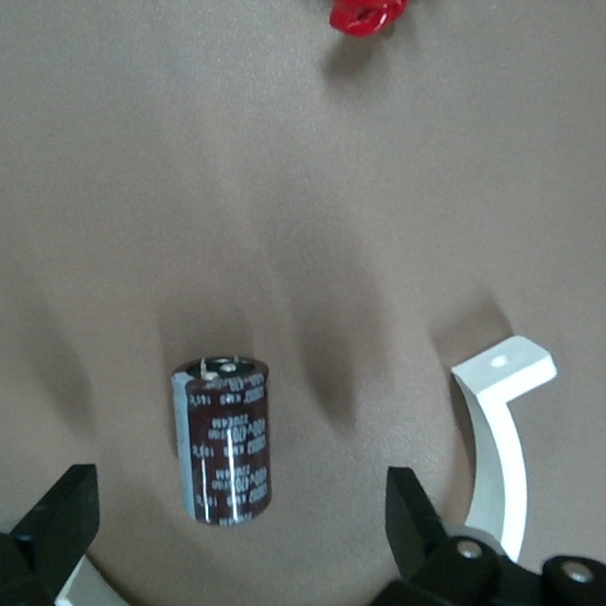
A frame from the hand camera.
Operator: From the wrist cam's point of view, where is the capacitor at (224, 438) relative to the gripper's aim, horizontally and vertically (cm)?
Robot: left 0.4 cm / up 2.5 cm
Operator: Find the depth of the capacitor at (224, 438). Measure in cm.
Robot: ~14.5 cm
